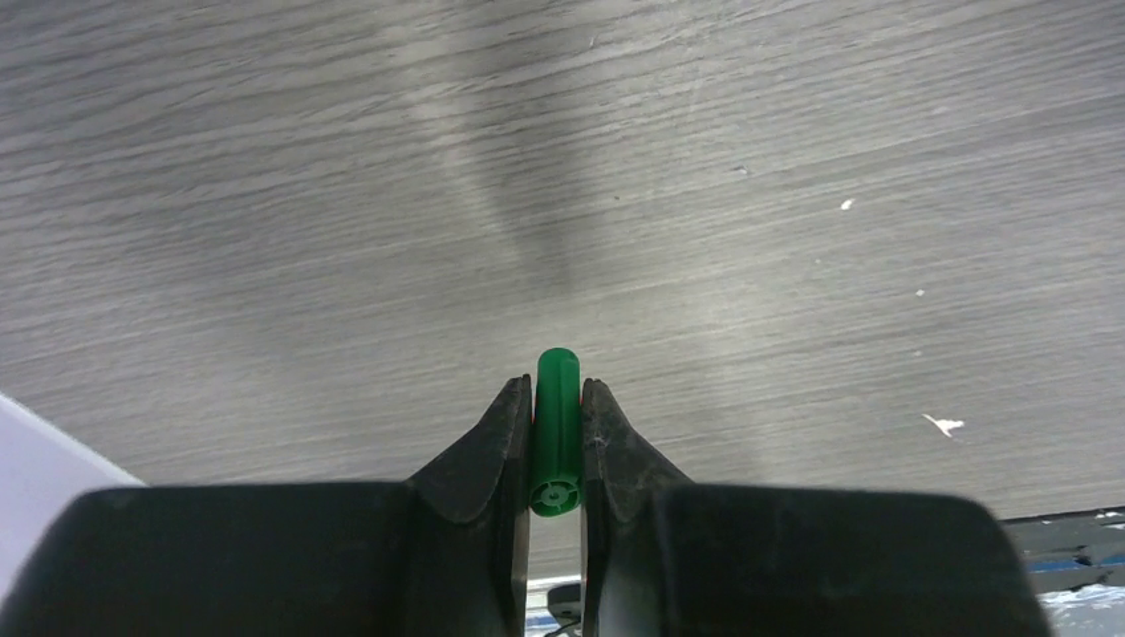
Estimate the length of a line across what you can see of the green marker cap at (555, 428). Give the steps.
Real size ≈ 4.1 cm
Opposite edges: (555, 348), (555, 516)
Size in pixels = 516 − 348 = 168 px
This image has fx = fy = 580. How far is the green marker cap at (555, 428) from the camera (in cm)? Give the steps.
Distance = focal length × real size / size in pixels = 580 × 4.1 / 168 = 14.2 cm
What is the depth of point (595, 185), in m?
0.14
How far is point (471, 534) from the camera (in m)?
0.05
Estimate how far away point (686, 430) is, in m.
0.22
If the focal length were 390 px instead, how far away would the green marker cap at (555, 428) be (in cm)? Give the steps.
Distance = focal length × real size / size in pixels = 390 × 4.1 / 168 = 9.5 cm
